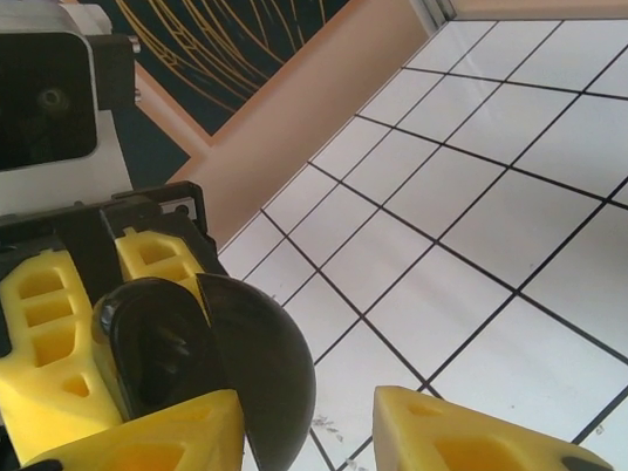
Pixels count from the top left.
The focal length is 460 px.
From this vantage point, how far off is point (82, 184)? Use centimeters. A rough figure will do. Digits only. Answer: 16
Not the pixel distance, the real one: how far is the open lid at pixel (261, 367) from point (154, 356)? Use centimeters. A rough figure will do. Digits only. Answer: 2
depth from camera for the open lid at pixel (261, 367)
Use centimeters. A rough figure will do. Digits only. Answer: 10
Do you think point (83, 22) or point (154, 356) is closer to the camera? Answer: point (154, 356)
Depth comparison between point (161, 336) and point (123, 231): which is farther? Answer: point (123, 231)
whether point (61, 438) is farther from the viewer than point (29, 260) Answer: no
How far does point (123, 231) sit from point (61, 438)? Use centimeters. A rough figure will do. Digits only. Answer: 6
